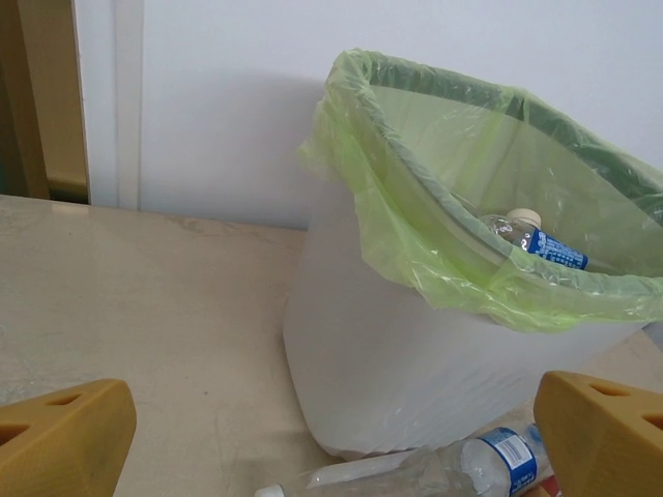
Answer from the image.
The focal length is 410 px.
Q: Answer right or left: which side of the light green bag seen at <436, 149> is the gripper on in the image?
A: left
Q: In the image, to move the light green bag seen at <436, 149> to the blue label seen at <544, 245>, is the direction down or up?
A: down
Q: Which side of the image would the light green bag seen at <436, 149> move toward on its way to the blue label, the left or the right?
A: right
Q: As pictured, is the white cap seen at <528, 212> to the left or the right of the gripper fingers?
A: right
